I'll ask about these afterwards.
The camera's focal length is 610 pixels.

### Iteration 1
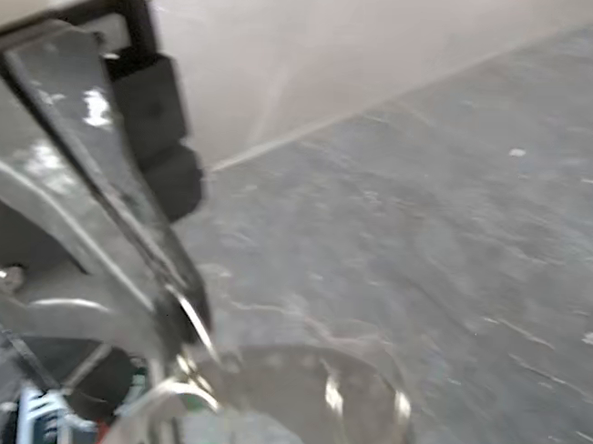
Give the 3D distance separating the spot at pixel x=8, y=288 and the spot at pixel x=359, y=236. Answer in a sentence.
They're about 45.9cm apart.

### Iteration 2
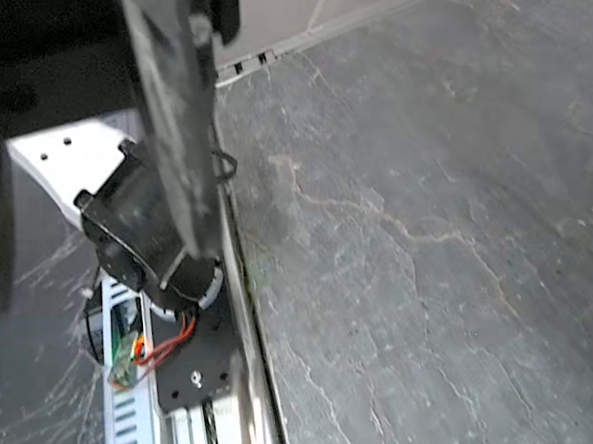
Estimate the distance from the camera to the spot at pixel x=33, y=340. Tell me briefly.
54.6cm.
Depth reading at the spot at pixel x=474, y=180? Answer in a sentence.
The depth is 52.6cm.
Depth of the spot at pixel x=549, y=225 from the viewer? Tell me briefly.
Roughly 48.8cm.
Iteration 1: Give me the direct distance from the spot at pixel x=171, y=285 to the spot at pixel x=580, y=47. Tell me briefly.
72.4cm or so.
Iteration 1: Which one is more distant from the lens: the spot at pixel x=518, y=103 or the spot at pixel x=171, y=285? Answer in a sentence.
It would be the spot at pixel x=518, y=103.
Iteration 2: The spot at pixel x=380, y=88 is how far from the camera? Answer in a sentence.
That's 60.9cm.
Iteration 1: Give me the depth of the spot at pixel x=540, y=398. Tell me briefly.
Close to 45.0cm.
